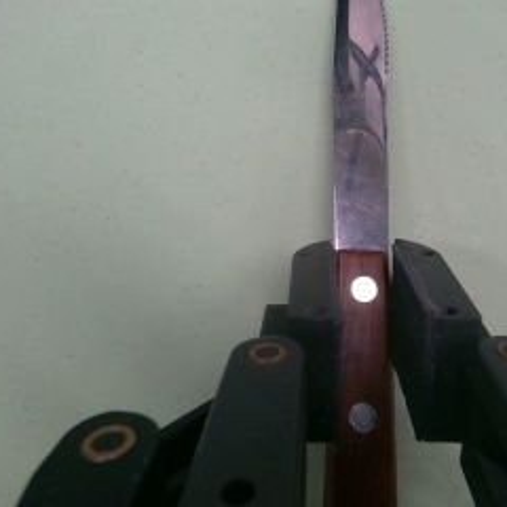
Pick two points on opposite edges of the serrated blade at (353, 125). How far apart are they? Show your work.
True span ≈ 1.1 cm
Edges: (334, 125), (385, 125)
Apparent span = 385 - 334 = 51 px
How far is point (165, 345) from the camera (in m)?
0.119
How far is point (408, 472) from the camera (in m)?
0.094
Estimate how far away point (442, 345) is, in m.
0.074
